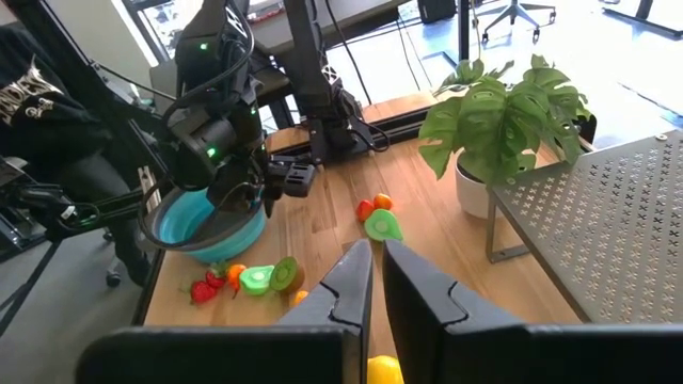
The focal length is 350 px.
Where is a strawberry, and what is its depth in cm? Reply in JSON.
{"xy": [203, 292], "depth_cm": 50.8}
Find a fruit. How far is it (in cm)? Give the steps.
Location: (288, 276)
Edge pixels: (281, 292), (295, 260)
Span in the image = sqrt((295 - 281)**2 + (292 - 260)**2) = 35 px
True span ~ 4.6 cm
Distance = focal length * true span / span in the image = 350 * 4.6 / 35 = 46.0 cm
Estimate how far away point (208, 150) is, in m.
0.363
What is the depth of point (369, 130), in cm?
72.1
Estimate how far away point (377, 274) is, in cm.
48.8
